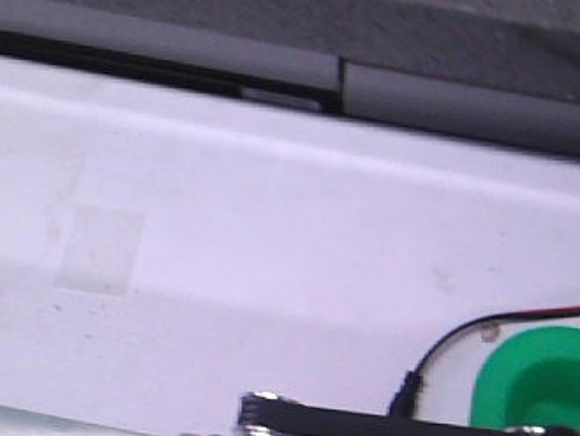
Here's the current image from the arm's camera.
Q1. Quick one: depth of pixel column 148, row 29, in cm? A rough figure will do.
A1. The camera is 39 cm from pixel column 148, row 29.

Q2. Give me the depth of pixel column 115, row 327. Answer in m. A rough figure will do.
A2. Somewhere near 0.36 m.

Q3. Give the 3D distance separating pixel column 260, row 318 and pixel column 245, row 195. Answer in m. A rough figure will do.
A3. Estimated: 0.06 m.

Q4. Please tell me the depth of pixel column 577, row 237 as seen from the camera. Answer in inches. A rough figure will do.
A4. Its depth is about 15 in.

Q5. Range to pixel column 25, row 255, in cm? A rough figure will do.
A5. Roughly 38 cm from the viewpoint.

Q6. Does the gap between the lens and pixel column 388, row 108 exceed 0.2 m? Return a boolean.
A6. True

